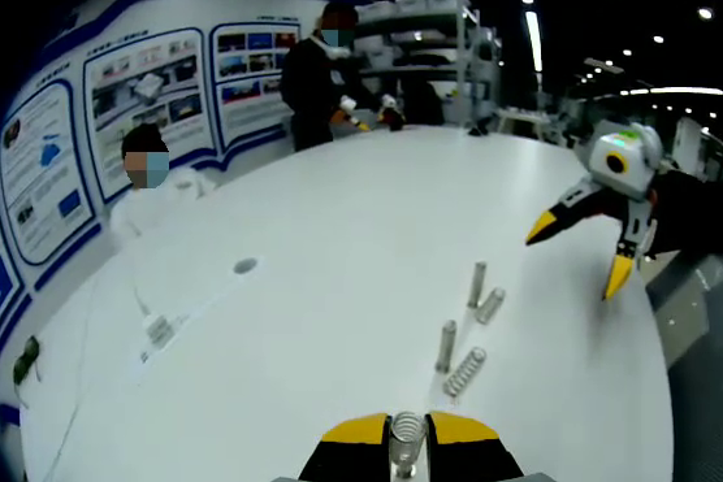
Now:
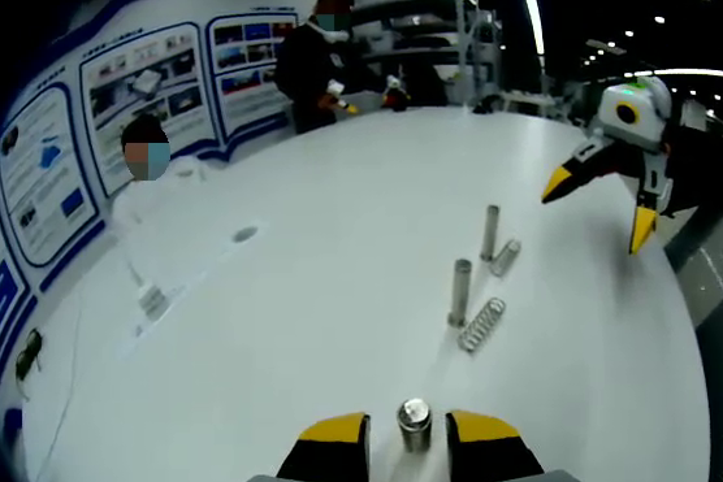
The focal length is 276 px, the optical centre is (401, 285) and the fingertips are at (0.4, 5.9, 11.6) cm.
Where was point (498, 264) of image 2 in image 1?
[483, 311]
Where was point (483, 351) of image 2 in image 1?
[465, 395]
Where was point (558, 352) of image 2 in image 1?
[532, 396]
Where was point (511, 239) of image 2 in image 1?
[497, 287]
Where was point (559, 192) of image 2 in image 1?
[544, 235]
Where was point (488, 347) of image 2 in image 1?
[470, 391]
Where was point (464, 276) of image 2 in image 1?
[450, 335]
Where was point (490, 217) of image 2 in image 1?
[478, 271]
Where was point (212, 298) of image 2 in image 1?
[218, 331]
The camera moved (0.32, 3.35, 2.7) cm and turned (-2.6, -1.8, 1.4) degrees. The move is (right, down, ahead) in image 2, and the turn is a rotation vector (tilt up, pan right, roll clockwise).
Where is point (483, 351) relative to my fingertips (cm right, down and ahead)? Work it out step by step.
Same point in image 1: (465, 395)
Lens distortion: too large to triangulate
Estimated depth ≈ 19.6 cm
Right of the camera ≈ 6.1 cm
Down from the camera ≈ 5.0 cm
Offset = (right, down, depth) − fingertips = (6.1, 5.0, 19.6) − (0.4, 5.9, 11.6) = (5.7, -0.9, 8.0) cm
Between the fingers? no
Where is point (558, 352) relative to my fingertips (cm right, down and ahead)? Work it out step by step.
Same point in image 1: (532, 396)
Lens distortion: too large to triangulate
Estimated depth ≈ 18.6 cm
Right of the camera ≈ 12.2 cm
Down from the camera ≈ 5.3 cm
Offset = (right, down, depth) − fingertips = (12.2, 5.3, 18.6) − (0.4, 5.9, 11.6) = (11.8, -0.6, 7.0) cm
Between the fingers? no
